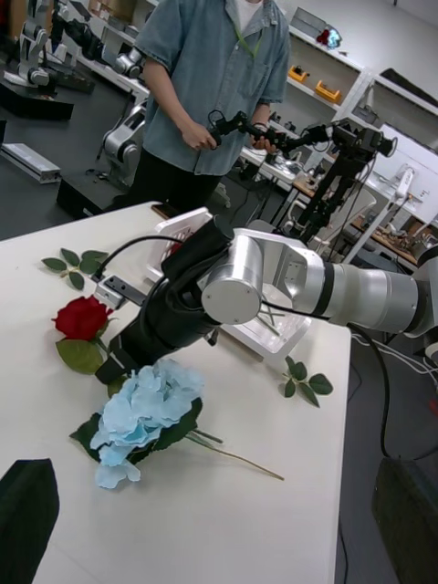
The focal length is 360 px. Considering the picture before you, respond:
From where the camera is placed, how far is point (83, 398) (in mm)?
484

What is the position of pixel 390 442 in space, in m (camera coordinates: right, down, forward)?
(0.956, 0.829, 1.960)

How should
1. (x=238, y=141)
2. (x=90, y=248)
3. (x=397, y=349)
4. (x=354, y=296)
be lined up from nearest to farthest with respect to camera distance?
(x=354, y=296)
(x=90, y=248)
(x=238, y=141)
(x=397, y=349)

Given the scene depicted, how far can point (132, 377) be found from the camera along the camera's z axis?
461mm

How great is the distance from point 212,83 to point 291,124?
4526mm

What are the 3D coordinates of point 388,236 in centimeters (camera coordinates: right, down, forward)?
(141.5, -46.0, 294.6)

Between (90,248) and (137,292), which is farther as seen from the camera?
(90,248)

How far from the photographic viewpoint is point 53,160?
9.344 ft

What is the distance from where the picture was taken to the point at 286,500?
0.504 m

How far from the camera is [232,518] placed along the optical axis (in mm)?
448

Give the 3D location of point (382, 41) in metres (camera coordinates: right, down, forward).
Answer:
(2.111, -3.202, 4.508)

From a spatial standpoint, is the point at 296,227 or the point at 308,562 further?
the point at 296,227

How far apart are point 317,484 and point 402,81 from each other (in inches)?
212.17

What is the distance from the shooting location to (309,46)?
4845 millimetres

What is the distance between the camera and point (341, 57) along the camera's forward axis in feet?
15.379

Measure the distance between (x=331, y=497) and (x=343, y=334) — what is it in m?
0.531

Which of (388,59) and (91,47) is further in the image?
(388,59)

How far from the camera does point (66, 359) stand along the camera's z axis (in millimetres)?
498

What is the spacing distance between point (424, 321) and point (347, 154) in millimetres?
853

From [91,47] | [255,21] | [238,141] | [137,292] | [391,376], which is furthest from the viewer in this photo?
[391,376]

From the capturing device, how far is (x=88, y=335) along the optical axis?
1.706ft

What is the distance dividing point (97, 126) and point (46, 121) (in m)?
0.694

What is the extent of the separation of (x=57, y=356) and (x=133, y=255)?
359mm
